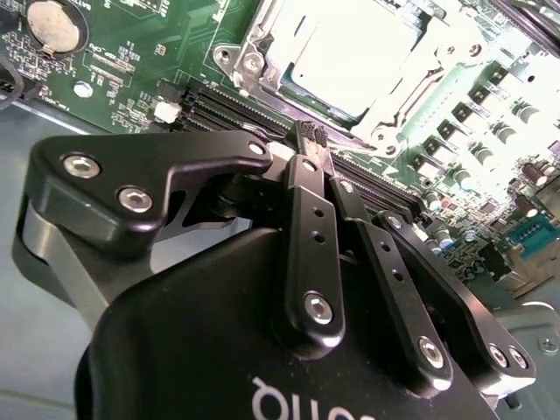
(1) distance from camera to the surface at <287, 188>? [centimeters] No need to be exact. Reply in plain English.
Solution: The camera is 11 cm from the surface at <287, 188>.
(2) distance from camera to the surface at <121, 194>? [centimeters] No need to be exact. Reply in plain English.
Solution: The camera is 7 cm from the surface at <121, 194>.
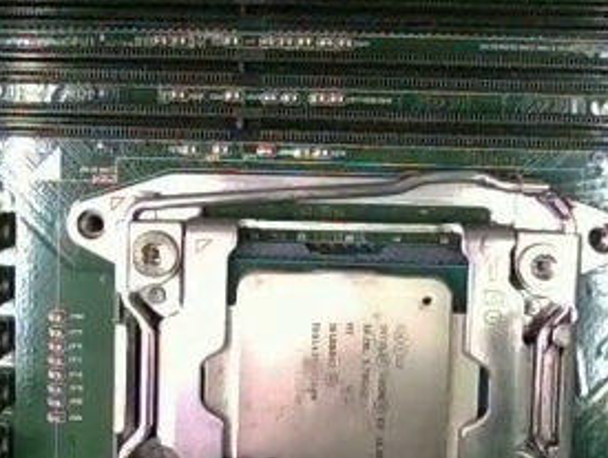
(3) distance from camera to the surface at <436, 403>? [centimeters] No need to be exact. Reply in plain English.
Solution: The camera is 16 cm from the surface at <436, 403>.
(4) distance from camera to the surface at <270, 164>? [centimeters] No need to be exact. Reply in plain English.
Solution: The camera is 16 cm from the surface at <270, 164>.
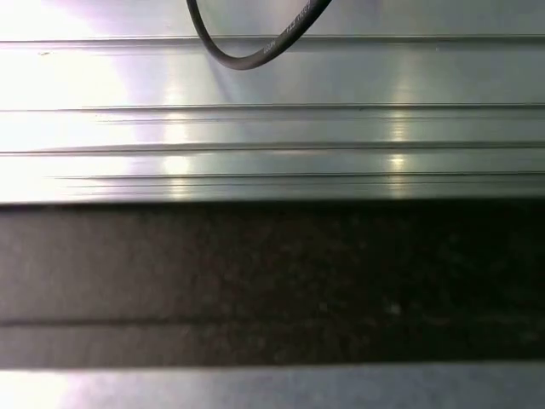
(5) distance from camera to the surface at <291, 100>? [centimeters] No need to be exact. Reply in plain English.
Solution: The camera is 20 cm from the surface at <291, 100>.
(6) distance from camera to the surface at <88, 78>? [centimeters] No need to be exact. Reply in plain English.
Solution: The camera is 20 cm from the surface at <88, 78>.
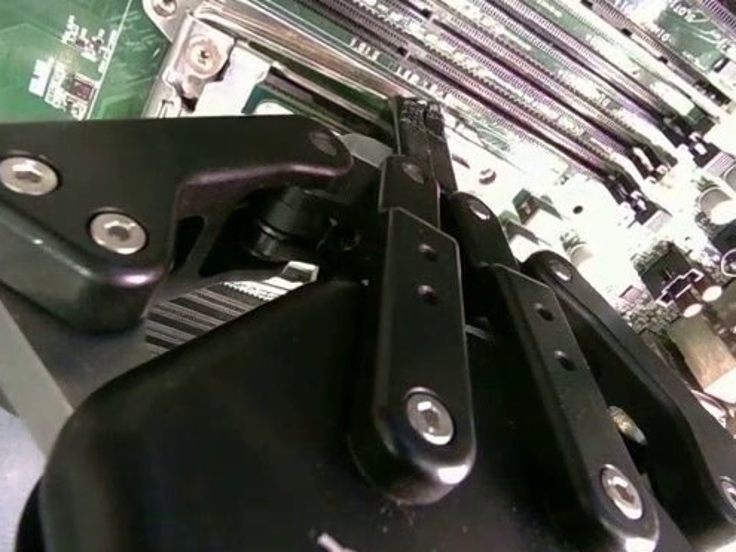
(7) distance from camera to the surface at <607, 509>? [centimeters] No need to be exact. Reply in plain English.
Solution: The camera is 7 cm from the surface at <607, 509>.
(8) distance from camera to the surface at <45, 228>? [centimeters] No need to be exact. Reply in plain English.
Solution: The camera is 7 cm from the surface at <45, 228>.
